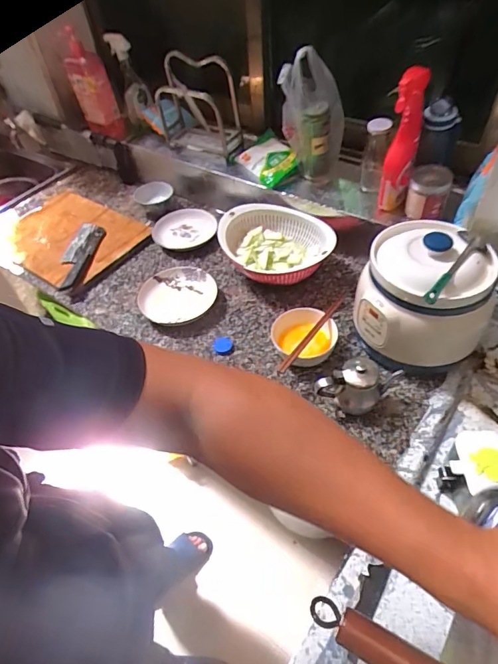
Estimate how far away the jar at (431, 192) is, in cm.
88.6
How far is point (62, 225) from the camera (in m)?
1.122
